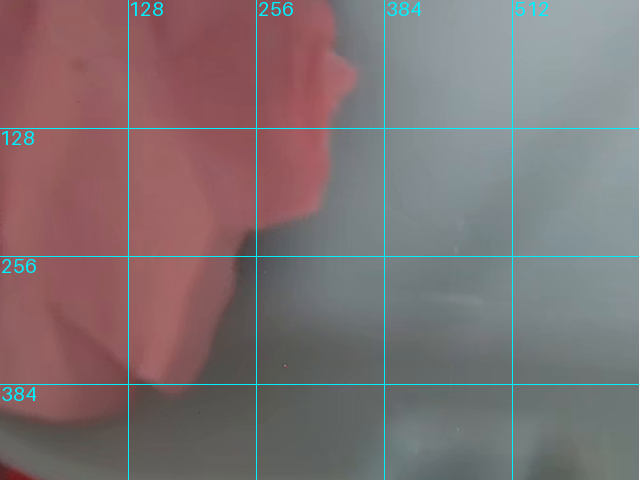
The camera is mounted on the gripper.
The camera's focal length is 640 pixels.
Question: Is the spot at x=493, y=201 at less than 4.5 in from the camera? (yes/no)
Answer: Yes

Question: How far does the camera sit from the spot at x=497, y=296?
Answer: It's 2.9 in away.

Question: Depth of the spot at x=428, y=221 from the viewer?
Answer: Depth: 2.9 in.

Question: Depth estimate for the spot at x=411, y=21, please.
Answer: Roughly 2.6 in from the viewpoint.

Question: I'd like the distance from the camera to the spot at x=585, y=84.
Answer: The depth is 2.5 in.

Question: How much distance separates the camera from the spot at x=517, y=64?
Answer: Around 2.5 in.

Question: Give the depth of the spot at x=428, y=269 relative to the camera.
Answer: Approximately 2.9 in.

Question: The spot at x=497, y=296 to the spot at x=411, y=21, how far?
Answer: That's roughly 1.2 in.

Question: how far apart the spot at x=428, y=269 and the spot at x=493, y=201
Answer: Roughly 0.4 in.

